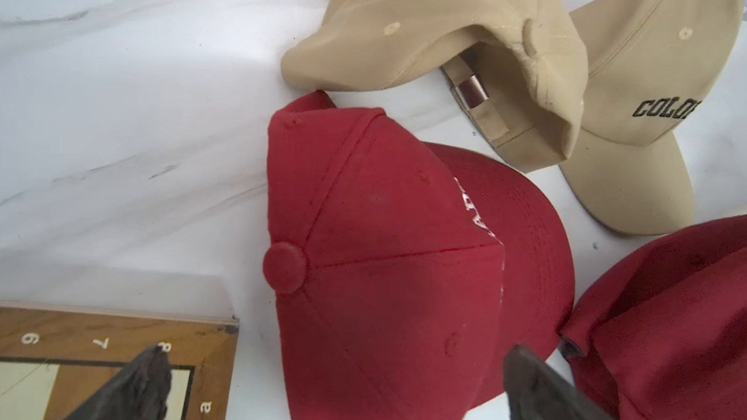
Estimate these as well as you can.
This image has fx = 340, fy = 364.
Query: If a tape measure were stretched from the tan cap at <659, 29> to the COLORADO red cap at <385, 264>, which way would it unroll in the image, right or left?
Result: left
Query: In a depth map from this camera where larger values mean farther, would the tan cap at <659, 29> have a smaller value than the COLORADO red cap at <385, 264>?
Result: no
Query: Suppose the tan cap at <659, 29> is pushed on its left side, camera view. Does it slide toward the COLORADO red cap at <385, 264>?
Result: no
